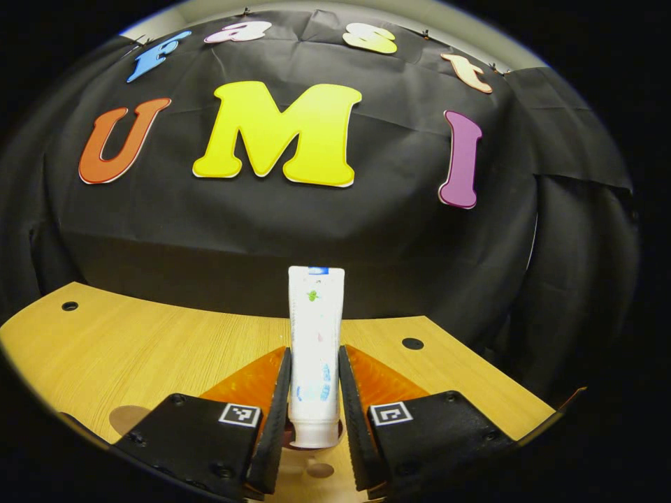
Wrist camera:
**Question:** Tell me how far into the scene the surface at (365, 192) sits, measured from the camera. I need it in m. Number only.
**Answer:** 0.461

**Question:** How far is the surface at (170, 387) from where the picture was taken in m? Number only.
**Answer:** 0.183

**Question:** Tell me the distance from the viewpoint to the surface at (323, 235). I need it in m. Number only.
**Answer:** 0.457

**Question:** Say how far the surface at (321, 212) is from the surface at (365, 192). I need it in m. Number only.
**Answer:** 0.109

